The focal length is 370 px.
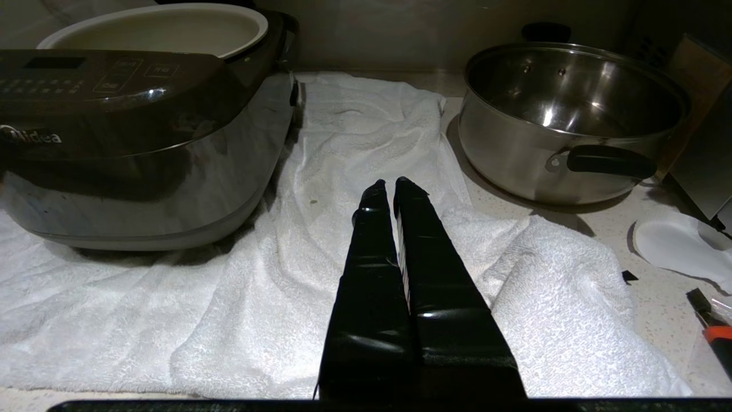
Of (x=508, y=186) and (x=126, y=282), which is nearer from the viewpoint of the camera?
(x=126, y=282)

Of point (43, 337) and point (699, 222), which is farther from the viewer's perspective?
point (699, 222)

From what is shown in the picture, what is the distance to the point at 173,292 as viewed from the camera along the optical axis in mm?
359

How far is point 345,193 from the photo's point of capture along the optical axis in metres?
0.46

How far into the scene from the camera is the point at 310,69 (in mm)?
673

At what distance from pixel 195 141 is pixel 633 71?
556mm

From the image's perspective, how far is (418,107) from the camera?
55.5cm

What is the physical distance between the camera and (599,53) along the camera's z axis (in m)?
0.52

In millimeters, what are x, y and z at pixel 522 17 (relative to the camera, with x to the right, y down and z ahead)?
(263, -316, 600)

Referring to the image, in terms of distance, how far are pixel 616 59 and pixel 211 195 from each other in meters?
0.56

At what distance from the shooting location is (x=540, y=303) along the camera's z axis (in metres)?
0.28

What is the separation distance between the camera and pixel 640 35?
55.4 centimetres

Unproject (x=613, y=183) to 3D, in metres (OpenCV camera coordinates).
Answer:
(0.282, -0.029, 0.410)

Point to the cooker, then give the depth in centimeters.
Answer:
[143, 137], 26.9 centimeters

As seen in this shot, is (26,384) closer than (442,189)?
Yes

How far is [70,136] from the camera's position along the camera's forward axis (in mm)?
259

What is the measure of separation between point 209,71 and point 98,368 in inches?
10.40

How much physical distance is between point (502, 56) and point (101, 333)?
1.915 ft
